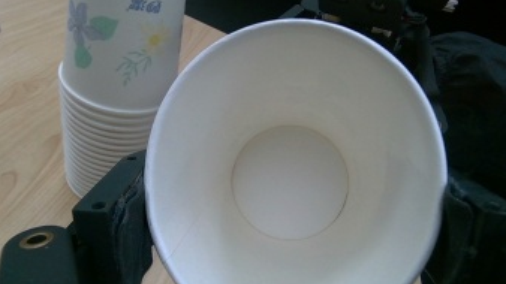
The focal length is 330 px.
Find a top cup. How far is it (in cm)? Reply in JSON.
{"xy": [120, 68], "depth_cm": 17.0}
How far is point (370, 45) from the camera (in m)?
0.080
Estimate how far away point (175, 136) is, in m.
0.089
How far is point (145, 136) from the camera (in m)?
0.208
